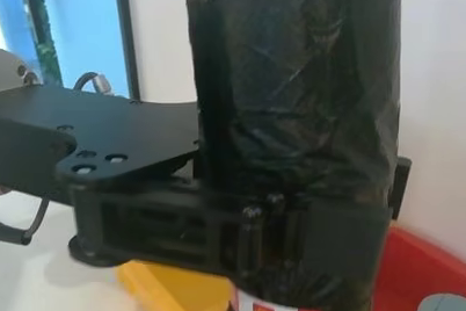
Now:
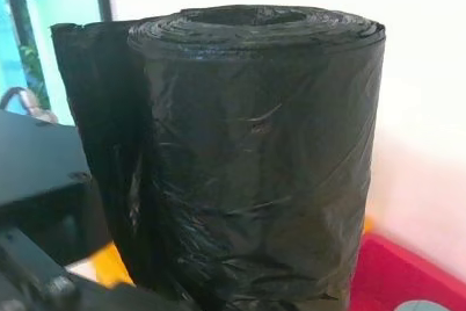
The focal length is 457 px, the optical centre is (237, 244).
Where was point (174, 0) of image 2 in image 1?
out of view
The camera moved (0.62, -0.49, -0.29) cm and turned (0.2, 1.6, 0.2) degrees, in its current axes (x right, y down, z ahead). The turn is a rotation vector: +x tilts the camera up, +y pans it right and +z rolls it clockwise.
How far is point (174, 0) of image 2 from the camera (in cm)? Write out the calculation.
Same point in image 1: out of view, so can't triangulate
Depth ≈ 60.5 cm
